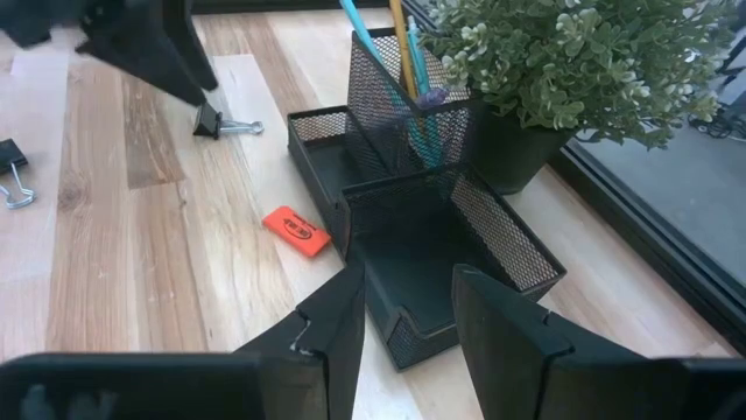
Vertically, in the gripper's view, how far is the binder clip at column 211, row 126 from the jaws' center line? About 11 millimeters up.
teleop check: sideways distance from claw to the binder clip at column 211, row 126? Roughly 152 millimeters left for the binder clip at column 211, row 126.
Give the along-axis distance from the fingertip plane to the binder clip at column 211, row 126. About 234 millimeters, forward only.
